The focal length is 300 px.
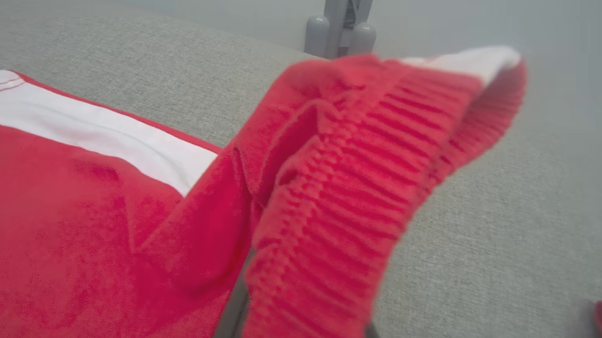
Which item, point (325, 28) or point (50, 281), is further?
point (325, 28)

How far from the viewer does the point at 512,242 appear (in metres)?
0.182

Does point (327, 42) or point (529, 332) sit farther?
point (327, 42)

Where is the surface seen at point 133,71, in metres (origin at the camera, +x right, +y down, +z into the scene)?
(-0.131, -0.076, 0.224)

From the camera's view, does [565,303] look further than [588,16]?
No

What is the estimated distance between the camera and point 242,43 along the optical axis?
0.875 feet

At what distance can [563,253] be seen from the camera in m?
0.184

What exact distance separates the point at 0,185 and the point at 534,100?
633 millimetres

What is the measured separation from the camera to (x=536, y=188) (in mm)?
212

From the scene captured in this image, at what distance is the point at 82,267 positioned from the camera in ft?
0.434

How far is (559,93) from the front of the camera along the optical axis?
1.488 feet

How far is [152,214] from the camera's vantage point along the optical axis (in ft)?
0.470

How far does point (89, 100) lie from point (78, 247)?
112mm

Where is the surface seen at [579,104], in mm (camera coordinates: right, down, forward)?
(429, -99, 457)

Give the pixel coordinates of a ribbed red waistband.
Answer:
[339, 194]

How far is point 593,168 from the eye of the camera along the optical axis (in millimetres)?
235

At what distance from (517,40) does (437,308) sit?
0.429 meters

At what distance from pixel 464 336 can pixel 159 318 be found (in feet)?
0.466
